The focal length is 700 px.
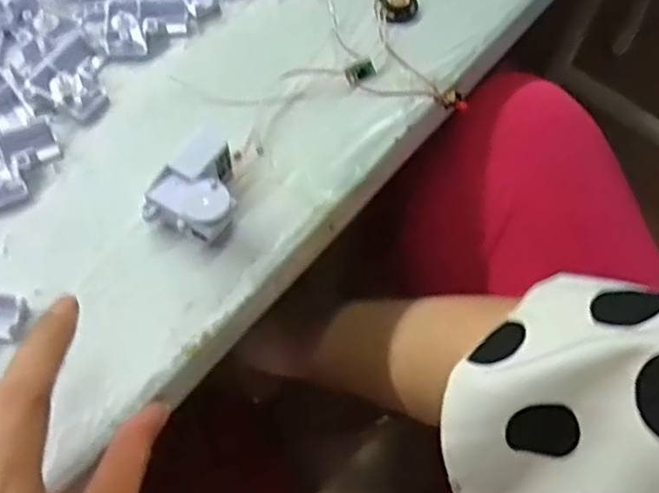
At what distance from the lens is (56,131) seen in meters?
0.367

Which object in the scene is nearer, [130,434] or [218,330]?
[130,434]

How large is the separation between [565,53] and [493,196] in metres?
0.741

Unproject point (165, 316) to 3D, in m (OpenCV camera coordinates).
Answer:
(-0.075, 0.032, 0.322)

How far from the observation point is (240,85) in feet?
1.296

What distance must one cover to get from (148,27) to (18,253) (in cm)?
15.0

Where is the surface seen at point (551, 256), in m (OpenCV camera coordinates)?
(0.130, 0.006, 0.410)

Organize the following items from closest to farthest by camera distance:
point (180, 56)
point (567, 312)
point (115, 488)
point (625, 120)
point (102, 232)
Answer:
1. point (115, 488)
2. point (567, 312)
3. point (102, 232)
4. point (180, 56)
5. point (625, 120)

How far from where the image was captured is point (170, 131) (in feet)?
1.236

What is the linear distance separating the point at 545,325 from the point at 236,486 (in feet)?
0.963

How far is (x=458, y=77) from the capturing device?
0.400 m

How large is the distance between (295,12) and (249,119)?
86mm

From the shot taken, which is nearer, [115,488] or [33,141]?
[115,488]

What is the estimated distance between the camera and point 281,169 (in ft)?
1.193

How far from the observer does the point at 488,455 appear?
0.295 metres

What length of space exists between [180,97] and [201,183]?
82 mm

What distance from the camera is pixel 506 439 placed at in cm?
29.2

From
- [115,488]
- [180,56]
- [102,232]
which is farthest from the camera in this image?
[180,56]

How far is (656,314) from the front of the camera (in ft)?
0.922

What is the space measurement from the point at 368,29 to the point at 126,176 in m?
0.165

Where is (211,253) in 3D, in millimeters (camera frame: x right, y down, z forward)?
(-57, 3, 339)

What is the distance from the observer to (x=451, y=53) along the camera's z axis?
40.8 cm
